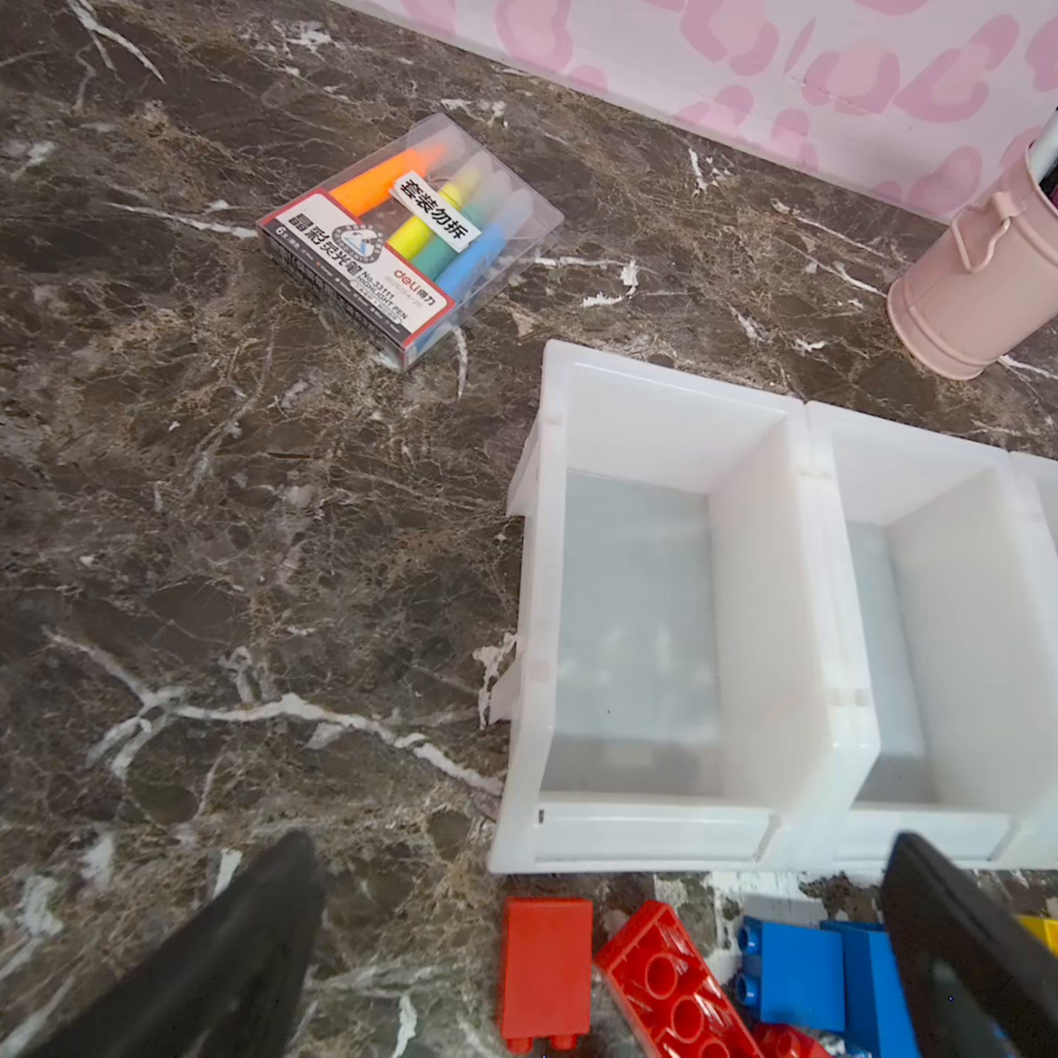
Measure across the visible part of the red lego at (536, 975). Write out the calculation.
Actual size: about 3.3 cm
Opposite edges: (500, 974), (591, 977)
Apparent size = sqrt((591 - 500)^2 + (977 - 974)^2) = 91 px
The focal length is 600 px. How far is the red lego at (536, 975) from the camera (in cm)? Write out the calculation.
Distance = focal length * actual size / apparent size = 600 * 3.3 / 91 = 21.8 cm
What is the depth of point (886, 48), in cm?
44.6
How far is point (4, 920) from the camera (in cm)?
18.6
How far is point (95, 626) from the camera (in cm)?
22.2
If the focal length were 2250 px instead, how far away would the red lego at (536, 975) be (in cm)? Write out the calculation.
Distance = focal length * actual size / apparent size = 2250 * 3.3 / 91 = 81.6 cm
